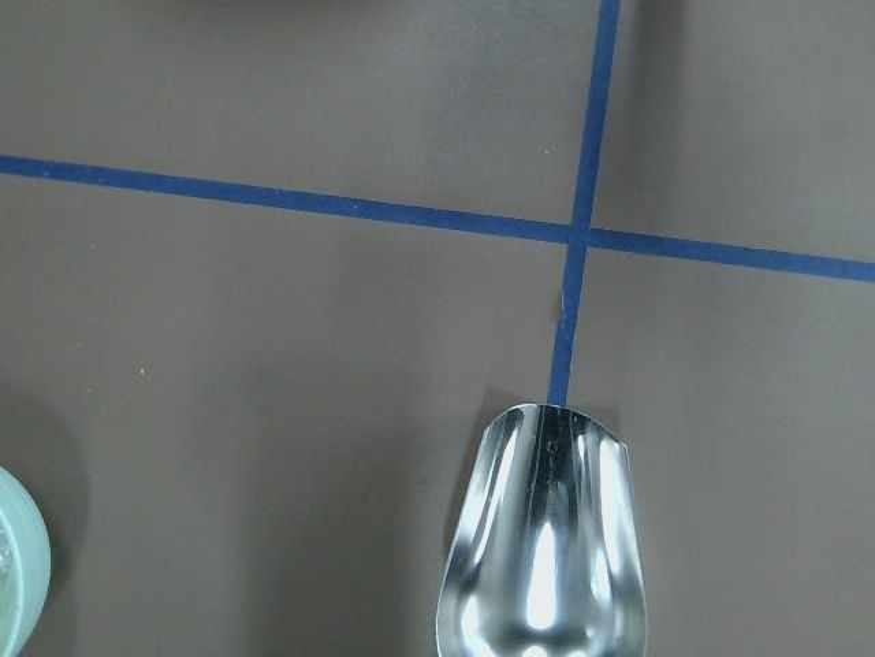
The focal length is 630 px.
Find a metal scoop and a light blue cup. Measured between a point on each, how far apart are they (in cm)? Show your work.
Metal scoop: at (542, 581), depth ~ 30.3 cm
Light blue cup: at (25, 557), depth ~ 29.9 cm
Offset in the image plane ~ 24.6 cm
Depth offset = 30.3 - 29.9 = 0.4 cm
Distance = sqrt(offset in the image plane**2 + depth offset**2) = sqrt(24.6**2 + 0.4**2) = 24.6 cm
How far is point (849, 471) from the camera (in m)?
0.326
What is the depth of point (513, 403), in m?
0.332
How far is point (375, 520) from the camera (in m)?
0.334
